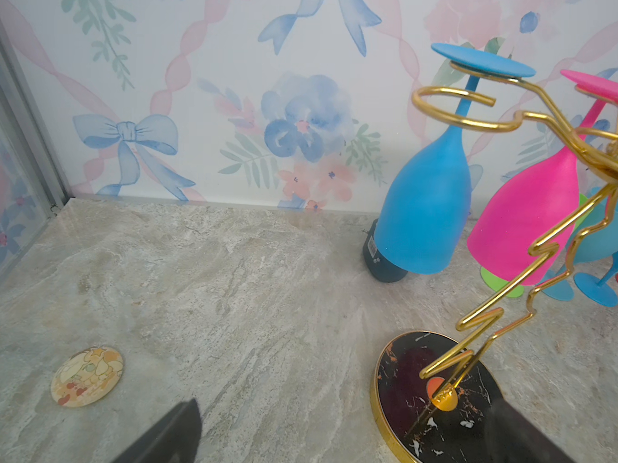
Taking the spot at (x=464, y=172) as the closer one, how much farther is the round patterned disc at (x=85, y=374)?
around 77 mm
does the camera sit more than 120 mm from the spot at (x=405, y=223)
Return a boolean.
true
How far do you reckon the round patterned disc at (x=85, y=374) is from the spot at (x=504, y=42)?
around 687 mm
Need to know if the spot at (x=322, y=88) is further from the camera than the spot at (x=238, y=427). Return a boolean.
true
